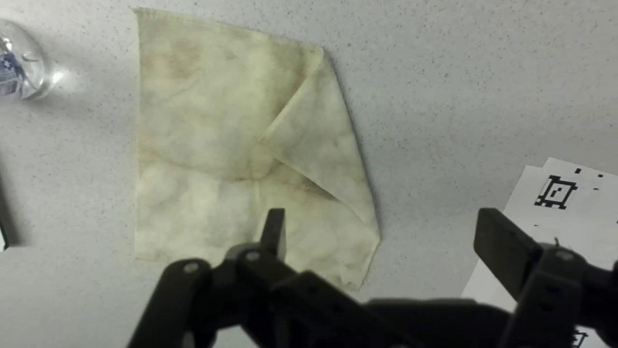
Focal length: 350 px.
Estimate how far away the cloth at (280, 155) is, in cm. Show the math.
True size ≈ 23.9 cm
Edges: (136, 132), (364, 169)
Size in pixels = √((364 - 136)² + (169 - 132)²) = 231 px
Depth = focal length × true size / size in pixels = 350 × 23.9 / 231 = 36.2 cm
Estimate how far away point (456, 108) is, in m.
0.362
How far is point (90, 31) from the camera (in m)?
0.319
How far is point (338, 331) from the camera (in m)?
0.078
